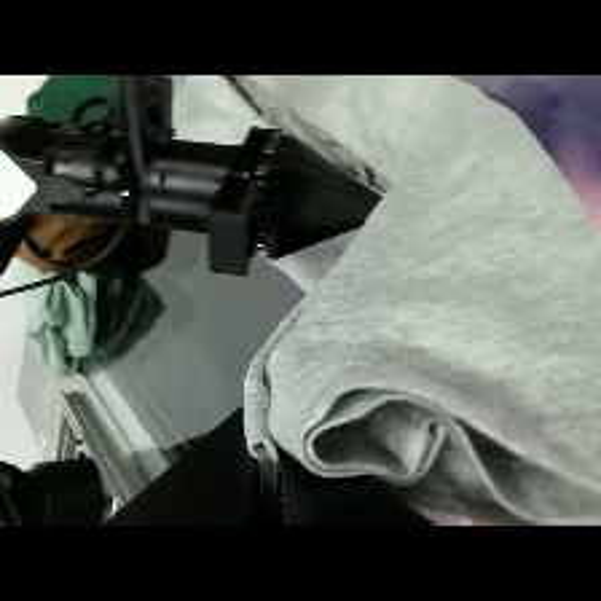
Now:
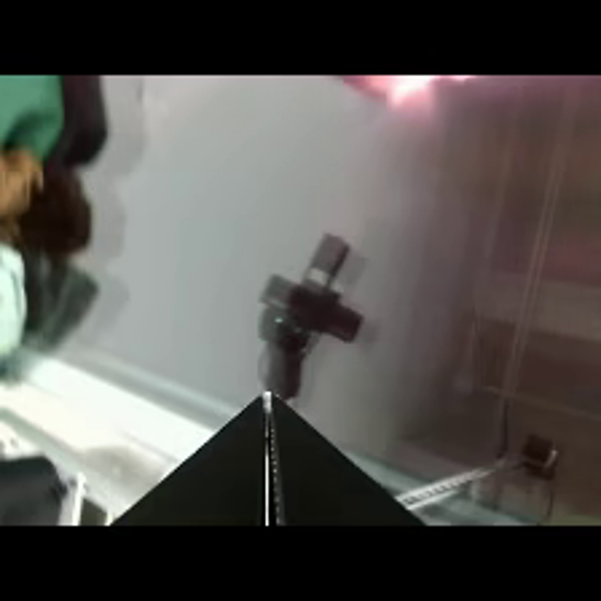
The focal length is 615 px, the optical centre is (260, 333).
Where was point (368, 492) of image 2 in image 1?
on the gripper
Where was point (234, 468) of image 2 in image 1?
on the gripper
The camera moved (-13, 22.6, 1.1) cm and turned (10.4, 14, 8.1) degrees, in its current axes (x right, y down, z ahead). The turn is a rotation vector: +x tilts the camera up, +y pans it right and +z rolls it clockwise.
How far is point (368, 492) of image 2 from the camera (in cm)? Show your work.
Same point in image 1: it moves with the camera, so can't triangulate
Estimated depth ≈ 11.2 cm
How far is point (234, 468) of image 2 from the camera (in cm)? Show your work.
Same point in image 1: it moves with the camera, so can't triangulate
Estimated depth ≈ 12.2 cm
